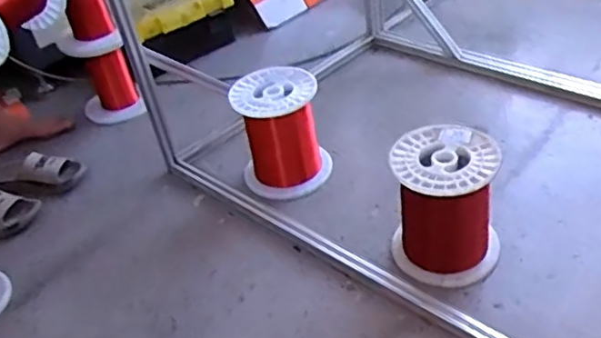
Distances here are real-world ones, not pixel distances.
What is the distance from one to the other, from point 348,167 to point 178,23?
0.76m

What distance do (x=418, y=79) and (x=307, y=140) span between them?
51.1cm

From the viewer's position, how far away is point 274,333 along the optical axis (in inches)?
44.99

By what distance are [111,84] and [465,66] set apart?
980 mm

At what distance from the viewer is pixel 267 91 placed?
135.7 centimetres

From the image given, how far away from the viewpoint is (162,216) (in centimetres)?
142.7

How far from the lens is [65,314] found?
123.2cm

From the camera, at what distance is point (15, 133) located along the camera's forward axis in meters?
1.81

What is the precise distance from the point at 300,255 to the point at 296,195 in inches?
7.61

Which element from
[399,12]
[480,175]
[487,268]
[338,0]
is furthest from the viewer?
[338,0]

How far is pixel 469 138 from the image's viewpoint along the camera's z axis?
1.13 m

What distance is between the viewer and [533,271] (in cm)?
113.7

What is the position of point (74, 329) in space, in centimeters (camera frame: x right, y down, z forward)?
(-43.0, 30.6, 119.7)

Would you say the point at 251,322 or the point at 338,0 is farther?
the point at 338,0

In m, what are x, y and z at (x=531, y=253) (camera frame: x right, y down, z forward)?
(0.444, 0.162, 1.165)

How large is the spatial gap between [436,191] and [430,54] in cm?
83.5

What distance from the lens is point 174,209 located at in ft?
4.72

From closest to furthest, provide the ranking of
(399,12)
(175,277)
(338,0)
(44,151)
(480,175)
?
1. (480,175)
2. (175,277)
3. (44,151)
4. (399,12)
5. (338,0)

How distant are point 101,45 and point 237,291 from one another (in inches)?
31.44

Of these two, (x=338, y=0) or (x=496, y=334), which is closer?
(x=496, y=334)

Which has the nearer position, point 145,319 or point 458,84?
point 145,319

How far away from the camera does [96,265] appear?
134.2cm

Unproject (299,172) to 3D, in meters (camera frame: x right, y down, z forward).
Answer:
(-0.001, 0.007, 1.400)
